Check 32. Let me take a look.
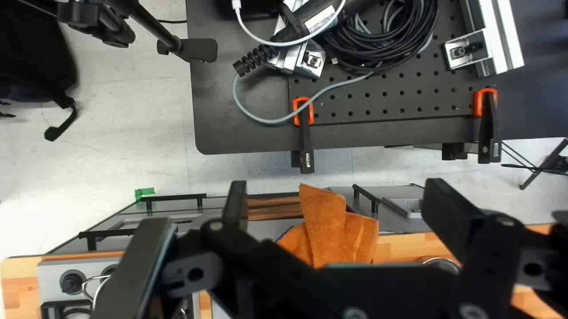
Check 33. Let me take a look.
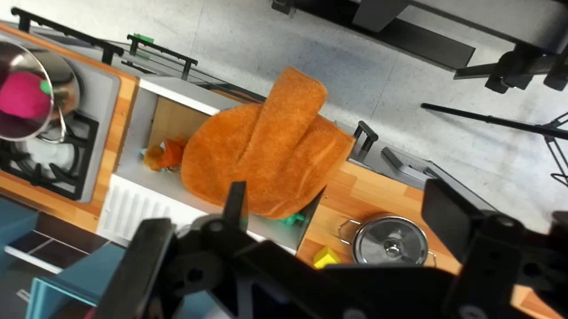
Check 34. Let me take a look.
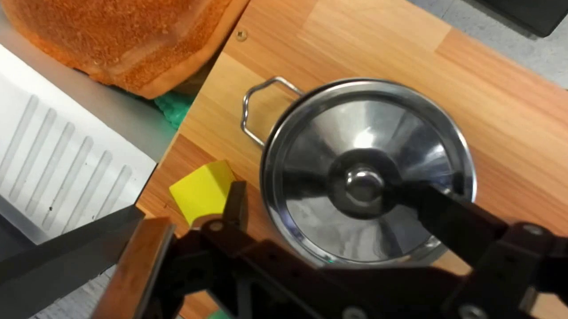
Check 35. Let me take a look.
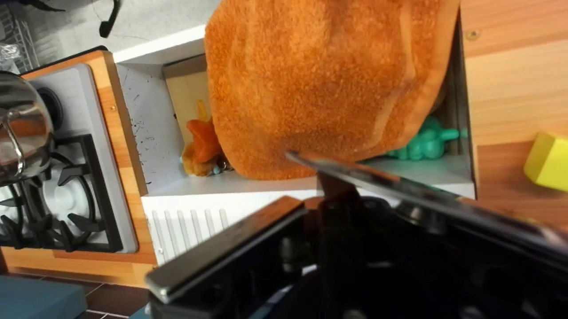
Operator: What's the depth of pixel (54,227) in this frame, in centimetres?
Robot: 40.5 cm
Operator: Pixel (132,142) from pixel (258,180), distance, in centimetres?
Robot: 15.9 cm
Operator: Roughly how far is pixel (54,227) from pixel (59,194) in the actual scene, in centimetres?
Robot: 5.0 cm
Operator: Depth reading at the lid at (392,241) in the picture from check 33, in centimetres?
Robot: 49.2 cm
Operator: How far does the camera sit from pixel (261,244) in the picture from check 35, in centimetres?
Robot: 10.1 cm
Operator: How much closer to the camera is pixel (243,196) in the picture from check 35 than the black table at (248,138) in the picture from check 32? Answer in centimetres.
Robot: 26.5 cm
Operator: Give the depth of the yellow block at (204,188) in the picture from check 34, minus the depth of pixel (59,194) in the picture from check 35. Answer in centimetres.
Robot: -20.3 cm
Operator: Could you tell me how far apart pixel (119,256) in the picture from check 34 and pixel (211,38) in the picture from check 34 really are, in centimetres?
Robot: 16.7 cm
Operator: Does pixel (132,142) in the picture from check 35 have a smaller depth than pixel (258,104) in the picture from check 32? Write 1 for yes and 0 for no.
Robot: 1
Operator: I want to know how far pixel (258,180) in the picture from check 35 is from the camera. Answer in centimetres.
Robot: 33.5 cm
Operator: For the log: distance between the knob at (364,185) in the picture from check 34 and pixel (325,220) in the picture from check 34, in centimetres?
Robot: 3.0 cm
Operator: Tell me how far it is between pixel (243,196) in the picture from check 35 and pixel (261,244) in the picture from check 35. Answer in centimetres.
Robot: 21.7 cm
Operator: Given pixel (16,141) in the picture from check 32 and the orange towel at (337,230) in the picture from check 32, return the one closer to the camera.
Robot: the orange towel at (337,230) in the picture from check 32
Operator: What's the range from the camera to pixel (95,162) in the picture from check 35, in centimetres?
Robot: 36.4 cm
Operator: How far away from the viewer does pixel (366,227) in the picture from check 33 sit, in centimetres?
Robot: 49.0 cm
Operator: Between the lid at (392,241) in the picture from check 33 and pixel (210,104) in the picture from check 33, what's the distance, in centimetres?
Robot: 34.7 cm
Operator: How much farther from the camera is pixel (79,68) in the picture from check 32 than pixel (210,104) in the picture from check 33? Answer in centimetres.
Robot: 68.3 cm
